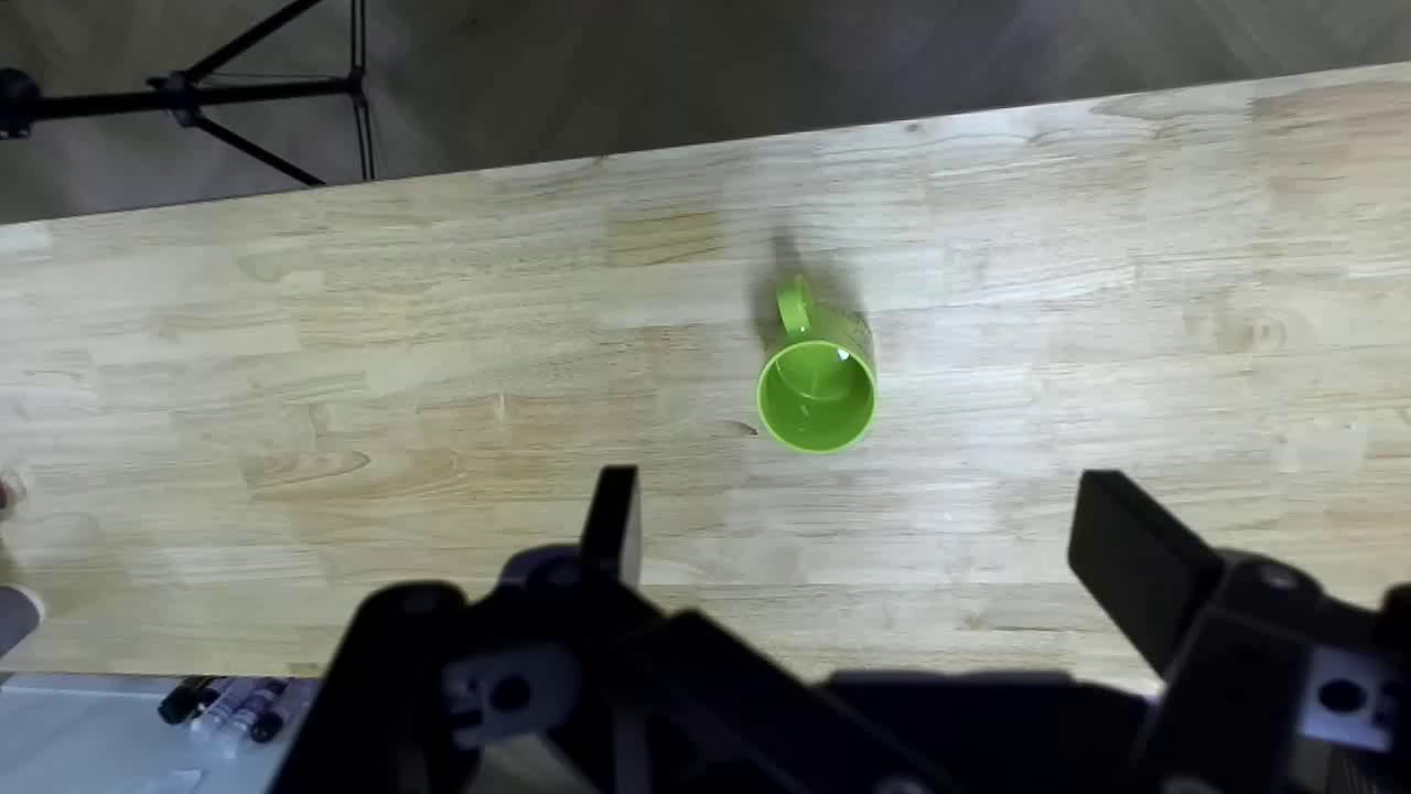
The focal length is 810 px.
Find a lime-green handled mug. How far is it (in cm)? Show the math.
Position in the image: (816, 398)
Edge pixels: (805, 451), (833, 309)
Apparent size = √((833 - 805)² + (451 - 309)²) = 145 px
True size ≈ 10.9 cm
Distance from the camera = focal length × true size / apparent size = 810 × 10.9 / 145 = 60.9 cm
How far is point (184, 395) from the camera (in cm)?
77.5
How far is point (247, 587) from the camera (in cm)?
86.2
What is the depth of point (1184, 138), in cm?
55.0
